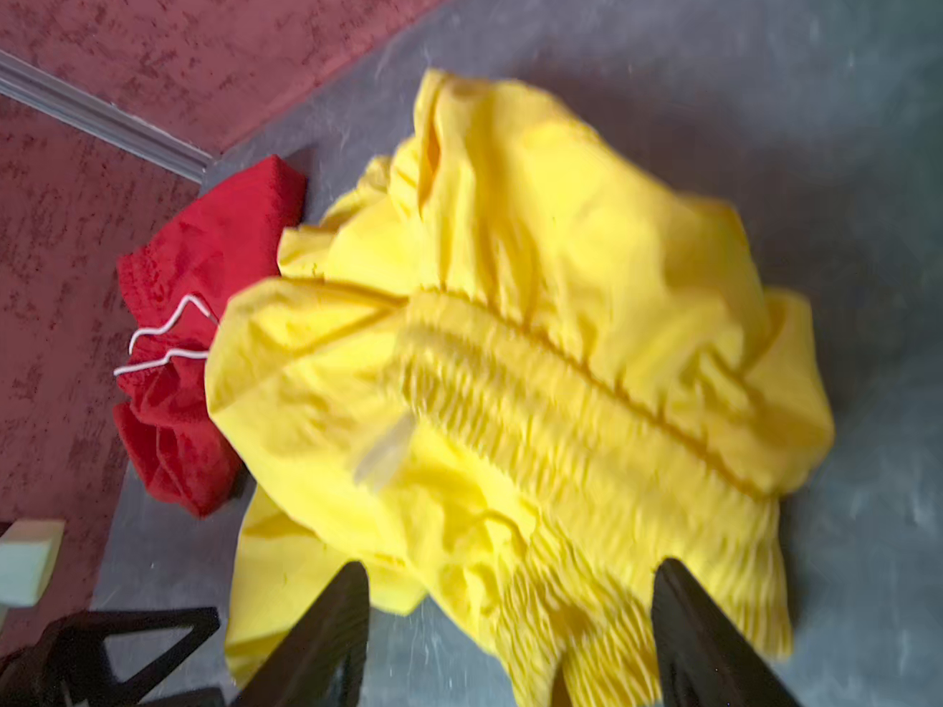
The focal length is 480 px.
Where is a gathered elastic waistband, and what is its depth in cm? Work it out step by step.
Position in the image: (569, 432)
Opposite edges: (560, 526), (648, 411)
Span in the image = sqrt((648 - 560)^2 + (526 - 411)^2) = 145 px
True span: about 4.8 cm
Depth = focal length * true span / span in the image = 480 * 4.8 / 145 = 15.9 cm
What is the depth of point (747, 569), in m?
0.147
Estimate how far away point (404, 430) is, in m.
0.226
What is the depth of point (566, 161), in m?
0.196
